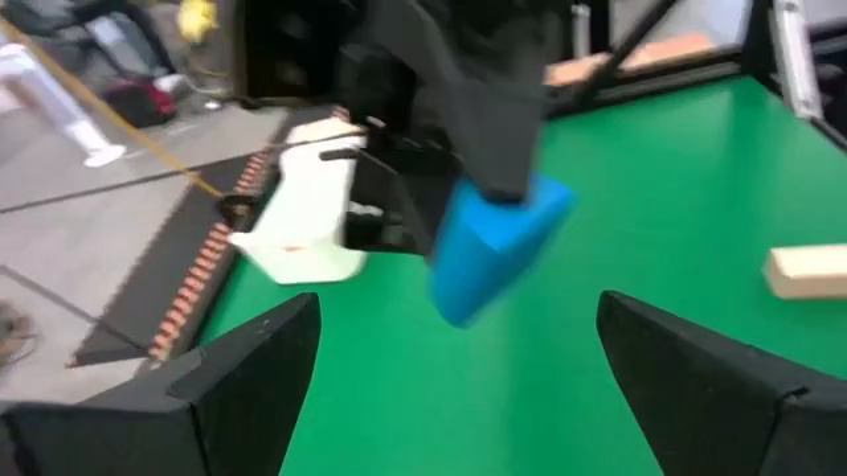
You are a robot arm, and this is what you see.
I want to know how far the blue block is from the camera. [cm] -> 8.7 centimeters or so.
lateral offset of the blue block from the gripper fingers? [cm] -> Close to 0.4 centimeters right.
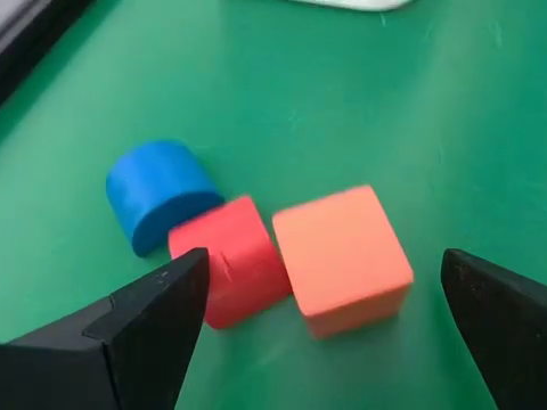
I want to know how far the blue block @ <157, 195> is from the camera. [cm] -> 11.9 centimeters or so.
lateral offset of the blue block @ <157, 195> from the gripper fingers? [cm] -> Close to 5.3 centimeters left.
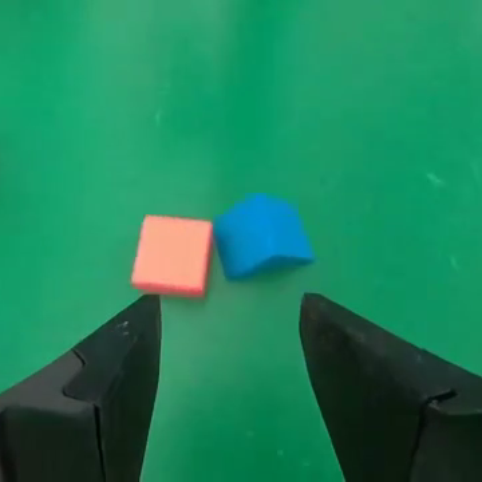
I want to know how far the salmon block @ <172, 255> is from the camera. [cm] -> 18.1 centimeters or so.
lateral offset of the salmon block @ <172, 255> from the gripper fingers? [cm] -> Close to 2.0 centimeters left.
